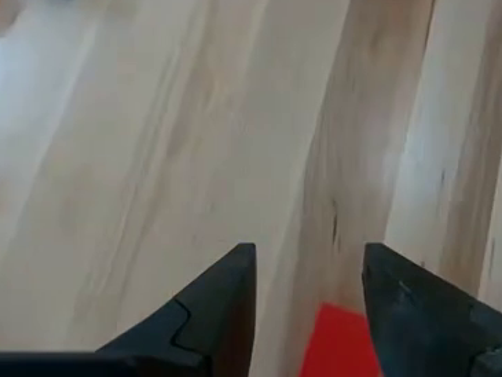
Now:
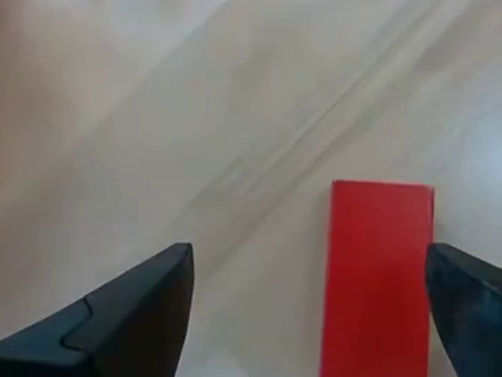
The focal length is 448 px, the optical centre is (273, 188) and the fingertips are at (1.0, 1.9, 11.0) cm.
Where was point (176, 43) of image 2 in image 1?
[14, 225]
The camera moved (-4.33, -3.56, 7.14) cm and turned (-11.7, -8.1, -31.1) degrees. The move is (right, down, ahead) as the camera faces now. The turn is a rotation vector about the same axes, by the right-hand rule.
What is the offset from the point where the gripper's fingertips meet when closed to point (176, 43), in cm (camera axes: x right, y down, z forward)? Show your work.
Same point in image 1: (14, 225)
Lens distortion: small
Corrected for the turn = (14, 225) rotated by (11.7, 8.1, 31.1) degrees = (124, 19)
Disparity in x = 124 - 176 = -52 px
Pixels from centre = 124 - 273 = -149 px
Depth = (focal length × move right - pixels from centre × move ahead) / disparity = (448 × (-4.33) - (-149) × 7.14) / (-52) = (-1939.84 - (-1063.86)) / (-52) = -875.98 / (-52) = 16.8 cm
Right of the camera = (x - centre x) × depth / focal length = (176 - 273) × 16.8 / 448 = -3.6 cm
Down from the camera = (y - centre y) × depth / focal length = (43 - 188) × 16.8 / 448 = -5.4 cm
Offset = (right, down, depth) - fingertips = (-3.6, -5.4, 16.8) - (1.0, 1.9, 11.0) = (-4.6, -7.3, 5.8) cm
Between the fingers? no
